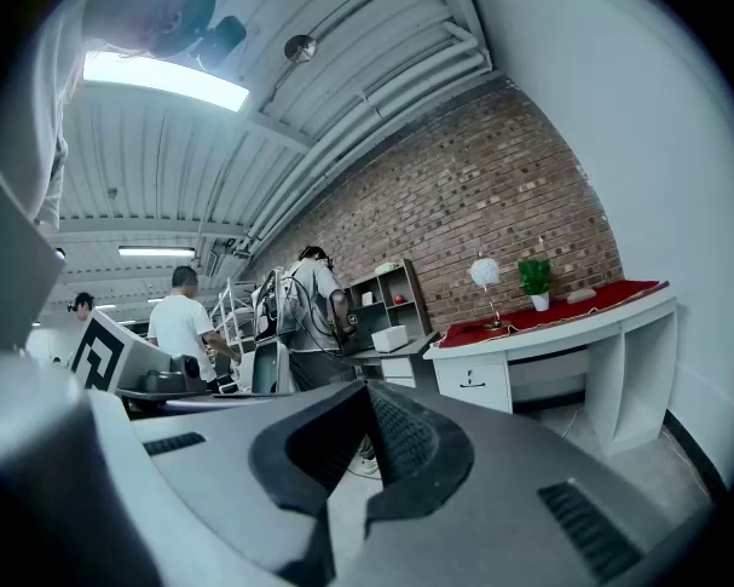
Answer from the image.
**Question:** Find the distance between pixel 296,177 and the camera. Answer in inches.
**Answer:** 65.3 inches.

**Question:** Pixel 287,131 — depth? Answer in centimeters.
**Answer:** 135.8 centimeters.

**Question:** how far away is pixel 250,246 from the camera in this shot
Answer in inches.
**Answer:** 110.9 inches.

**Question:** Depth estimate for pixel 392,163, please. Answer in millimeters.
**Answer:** 1454 millimeters.

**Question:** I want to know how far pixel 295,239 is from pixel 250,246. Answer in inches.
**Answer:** 43.4 inches.

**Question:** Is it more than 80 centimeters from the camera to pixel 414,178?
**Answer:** Yes.

